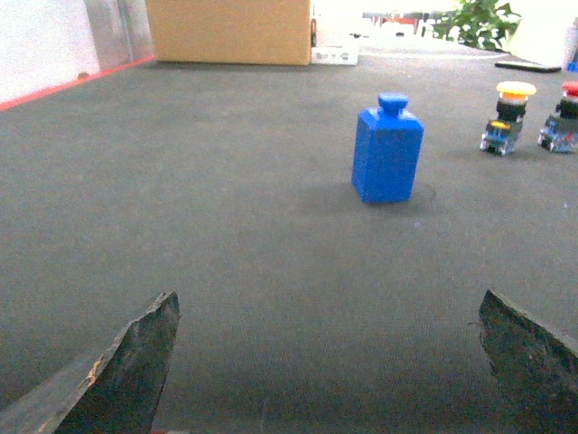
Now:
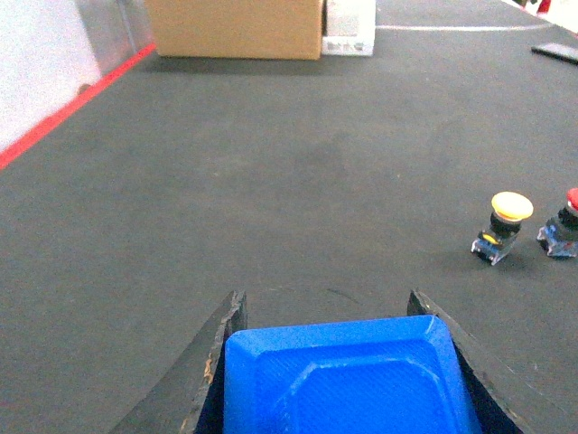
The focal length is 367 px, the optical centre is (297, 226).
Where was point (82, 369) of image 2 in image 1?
[97, 212]
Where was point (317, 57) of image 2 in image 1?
[307, 63]
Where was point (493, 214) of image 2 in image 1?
[499, 101]
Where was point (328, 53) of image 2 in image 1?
[316, 62]
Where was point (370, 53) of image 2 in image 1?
[355, 63]
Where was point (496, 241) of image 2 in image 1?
[505, 125]
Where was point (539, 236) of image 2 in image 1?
[539, 139]
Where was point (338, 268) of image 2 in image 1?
hidden
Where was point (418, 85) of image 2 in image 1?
[402, 78]
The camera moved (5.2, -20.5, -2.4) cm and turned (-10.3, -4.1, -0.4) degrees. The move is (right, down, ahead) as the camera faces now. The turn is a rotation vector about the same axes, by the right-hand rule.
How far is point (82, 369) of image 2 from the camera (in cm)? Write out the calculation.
In image 1: (97, 212)
Lens distortion: small
With the camera's turn undone = (97, 212) rotated by (10.3, 4.1, 0.4) degrees = (126, 145)
Parallax in y = 145 - 369 = -224 px
Pixels from centre = 145 - 226 = -81 px
Depth = (focal length * move down - pixels from centre * move ahead) / parallax = (367 * (-20.5) - (-81) * (-2.4)) / (-224) = (-7523.5 - 194.4) / (-224) = -7717.9 / (-224) = 34.5 cm
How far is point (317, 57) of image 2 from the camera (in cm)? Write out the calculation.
In image 1: (307, 63)
Lens distortion: small
With the camera's turn undone = (307, 63) rotated by (10.3, 4.1, 0.4) degrees = (337, -25)
Parallax in y = -25 - 57 = -82 px
Pixels from centre = -25 - 226 = -251 px
Depth = (focal length * move down - pixels from centre * move ahead) / parallax = (367 * (-20.5) - (-251) * (-2.4)) / (-82) = (-7523.5 - 602.4) / (-82) = -8125.9 / (-82) = 99.1 cm
